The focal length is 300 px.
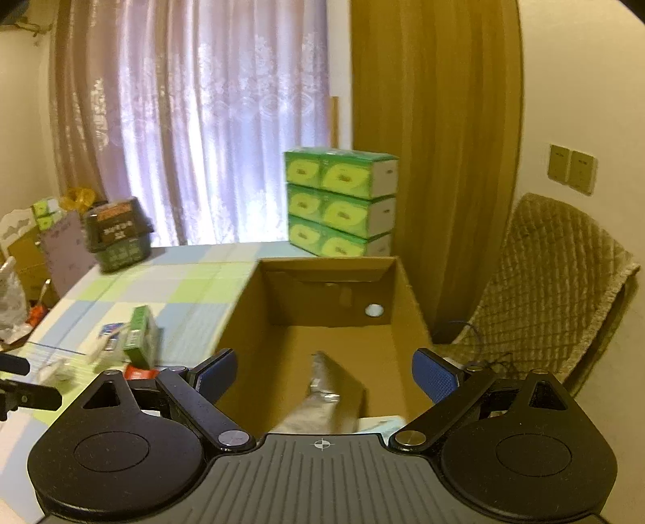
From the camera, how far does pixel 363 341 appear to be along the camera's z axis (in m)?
0.477

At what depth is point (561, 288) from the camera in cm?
51.2

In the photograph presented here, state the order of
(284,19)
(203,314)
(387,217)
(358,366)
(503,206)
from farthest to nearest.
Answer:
1. (284,19)
2. (503,206)
3. (387,217)
4. (203,314)
5. (358,366)

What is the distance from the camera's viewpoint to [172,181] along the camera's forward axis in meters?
1.471

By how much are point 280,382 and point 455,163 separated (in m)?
0.697

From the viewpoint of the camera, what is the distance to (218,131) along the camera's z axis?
1409 millimetres

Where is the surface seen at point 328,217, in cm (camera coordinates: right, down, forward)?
(1.7, -13.5, 66.1)

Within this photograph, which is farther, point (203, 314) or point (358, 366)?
point (203, 314)

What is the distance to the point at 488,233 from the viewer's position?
831mm

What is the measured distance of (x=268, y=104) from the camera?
1.349m

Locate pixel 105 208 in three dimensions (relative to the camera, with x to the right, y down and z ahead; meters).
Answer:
(-0.560, -0.183, 0.625)

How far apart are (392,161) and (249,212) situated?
1236 mm

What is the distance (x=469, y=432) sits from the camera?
0.180ft

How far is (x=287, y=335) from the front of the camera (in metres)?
0.494

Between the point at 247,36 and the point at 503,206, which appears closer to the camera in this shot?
the point at 503,206

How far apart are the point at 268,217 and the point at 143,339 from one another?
4.373ft

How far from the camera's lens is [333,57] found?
1.004m

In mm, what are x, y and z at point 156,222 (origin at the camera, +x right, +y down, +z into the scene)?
(-970, -330, 1571)

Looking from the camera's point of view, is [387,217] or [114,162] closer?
[387,217]

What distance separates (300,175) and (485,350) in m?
0.718

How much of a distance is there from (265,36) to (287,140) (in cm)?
60.6

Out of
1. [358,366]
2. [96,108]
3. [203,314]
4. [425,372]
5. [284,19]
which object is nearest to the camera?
[425,372]

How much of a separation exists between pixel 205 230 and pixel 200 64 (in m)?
0.961
